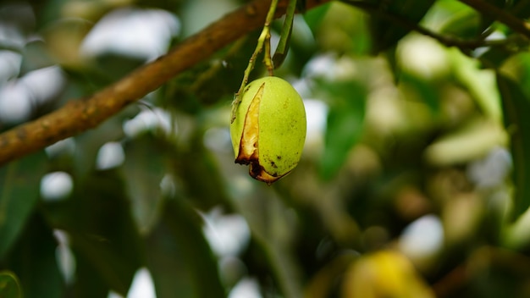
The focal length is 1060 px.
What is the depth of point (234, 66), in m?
1.134
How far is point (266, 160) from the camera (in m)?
0.824
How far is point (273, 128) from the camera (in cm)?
82.7
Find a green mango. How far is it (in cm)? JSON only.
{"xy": [269, 129], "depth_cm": 82.7}
